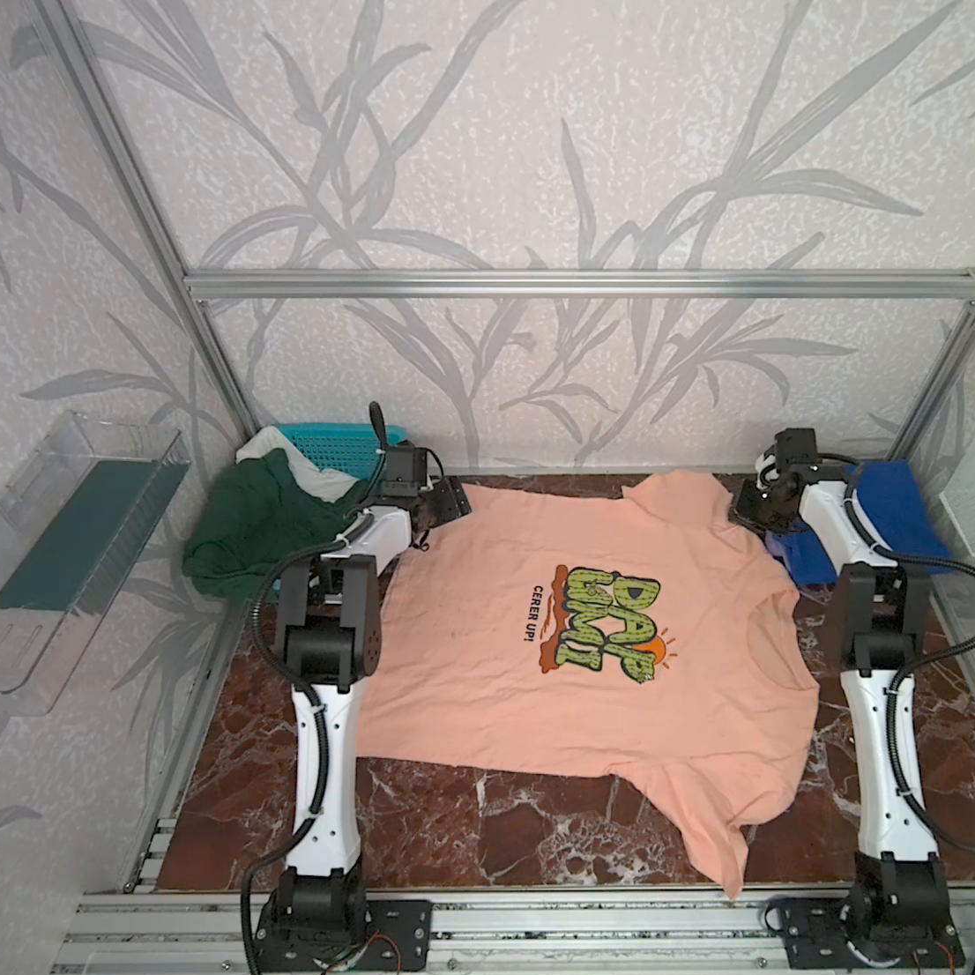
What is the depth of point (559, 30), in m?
0.75
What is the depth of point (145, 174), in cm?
85.4
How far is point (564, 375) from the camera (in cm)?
112.7
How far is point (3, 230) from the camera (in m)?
0.68
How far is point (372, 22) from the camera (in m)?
0.75
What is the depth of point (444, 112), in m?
0.82
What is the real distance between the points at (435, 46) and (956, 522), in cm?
91.1
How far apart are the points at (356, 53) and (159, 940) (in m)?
1.07
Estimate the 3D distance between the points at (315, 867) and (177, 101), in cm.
90.7
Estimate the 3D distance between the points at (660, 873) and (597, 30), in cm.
100.7
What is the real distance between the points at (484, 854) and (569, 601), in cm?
39.4
